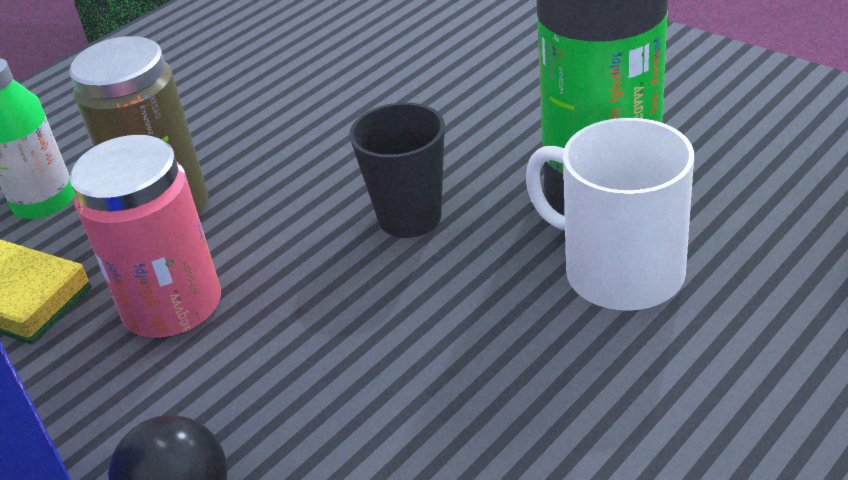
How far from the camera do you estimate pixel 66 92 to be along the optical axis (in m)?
1.023

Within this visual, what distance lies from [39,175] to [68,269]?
115mm

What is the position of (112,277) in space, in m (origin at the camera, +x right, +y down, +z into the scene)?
(-0.209, 0.025, 0.708)

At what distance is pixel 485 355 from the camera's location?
0.699 meters

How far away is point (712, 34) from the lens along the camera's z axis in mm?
978

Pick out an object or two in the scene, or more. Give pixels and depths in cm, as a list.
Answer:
- mug (622, 226): 67.0 cm
- cup (405, 175): 75.3 cm

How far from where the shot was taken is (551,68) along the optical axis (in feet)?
2.377

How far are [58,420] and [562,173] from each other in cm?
38.9

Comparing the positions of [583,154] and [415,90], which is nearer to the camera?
[583,154]

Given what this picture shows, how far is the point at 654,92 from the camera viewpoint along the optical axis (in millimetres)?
730

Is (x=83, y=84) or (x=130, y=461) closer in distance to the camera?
(x=130, y=461)

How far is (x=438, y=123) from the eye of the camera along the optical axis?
77.3 cm

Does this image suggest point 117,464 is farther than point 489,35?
No

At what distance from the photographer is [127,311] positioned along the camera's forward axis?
28.64 inches

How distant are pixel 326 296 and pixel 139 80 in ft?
0.668

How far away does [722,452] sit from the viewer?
2.031 feet

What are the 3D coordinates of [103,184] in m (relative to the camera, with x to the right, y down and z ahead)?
(-0.203, -0.035, 0.669)

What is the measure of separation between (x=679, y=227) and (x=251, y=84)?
1.556ft
